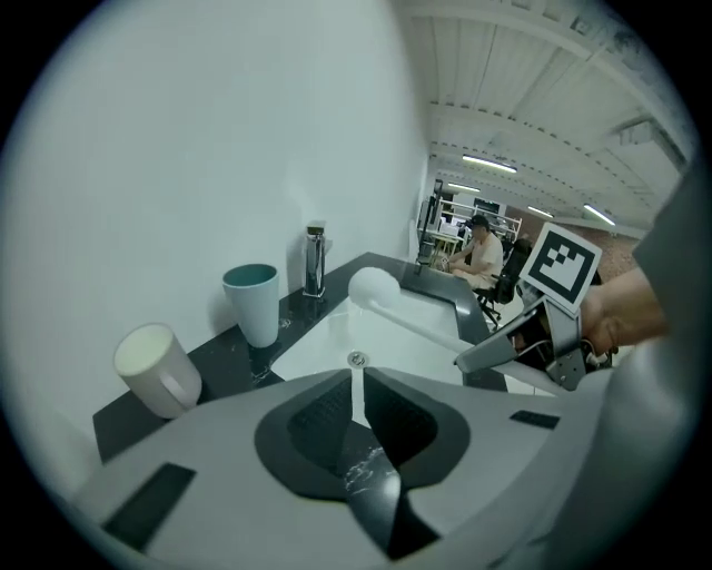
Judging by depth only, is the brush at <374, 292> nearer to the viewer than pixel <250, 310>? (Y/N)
N
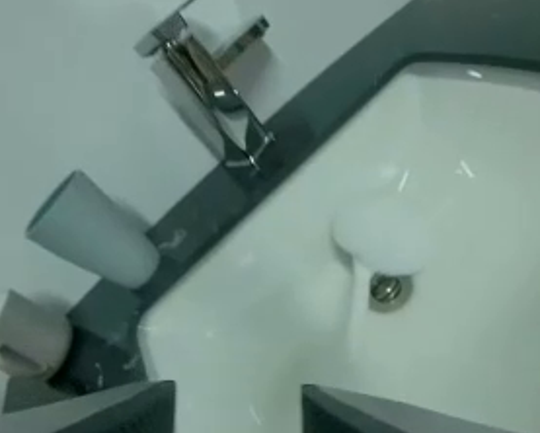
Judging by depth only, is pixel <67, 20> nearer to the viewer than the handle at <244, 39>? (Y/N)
Y
